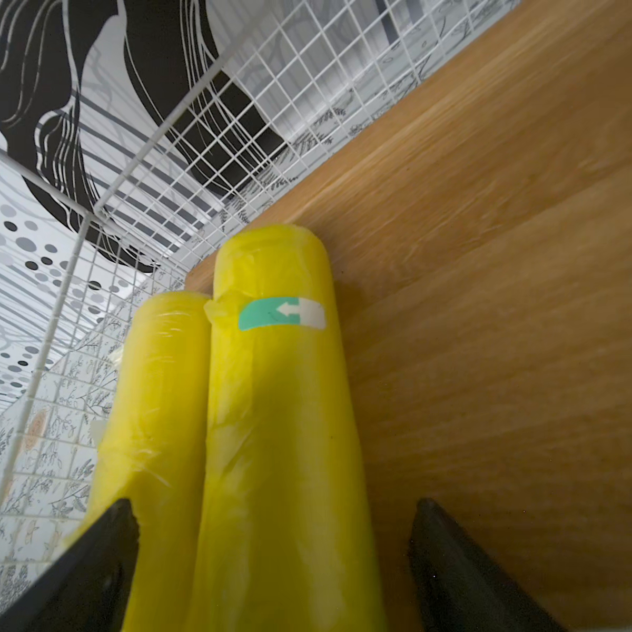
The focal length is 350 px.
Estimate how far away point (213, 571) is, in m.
0.086
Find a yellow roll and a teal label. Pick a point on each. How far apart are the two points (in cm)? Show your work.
Yellow roll: at (286, 571), depth ~ 7.9 cm
Teal label: at (283, 310), depth ~ 11.4 cm
Offset in the image plane ~ 5.5 cm
Depth offset = 11.4 - 7.9 = 3.5 cm
Total distance = sqrt(offset in the image plane**2 + depth offset**2) = sqrt(5.5**2 + 3.5**2) = 6.5 cm
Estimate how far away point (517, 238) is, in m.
0.112
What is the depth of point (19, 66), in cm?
23.5
